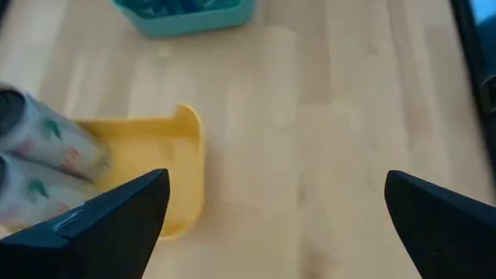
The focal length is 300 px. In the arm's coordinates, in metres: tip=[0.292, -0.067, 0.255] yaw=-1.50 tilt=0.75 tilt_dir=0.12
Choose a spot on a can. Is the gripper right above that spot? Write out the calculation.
Can: at (5, 190)
Spot straight below the gripper: (260, 235)
Gap right in the image ≈ -0.199 m
Gap up in the image ≈ 0.023 m
Image right, in the arm's axes = (cos(yaw), sin(yaw)) = (cos(-1.50), sin(-1.50)) = (0.071, -0.997)
Image up, in the arm's axes = (-sin(yaw), cos(yaw)) = (0.997, 0.071)
Move = gap right × image right + gap up × image up = -0.199 × (0.071, -0.997) + 0.023 × (0.997, 0.071) = (0.009, 0.200) m
New position = tip + move = (0.292, -0.067) + (0.009, 0.200) = (0.301, 0.133) m
Distance to move = √(0.009² + 0.200²) = 0.200 m
Lined up (within 0.02 m)? 0.200 ≥ 0.02, so no
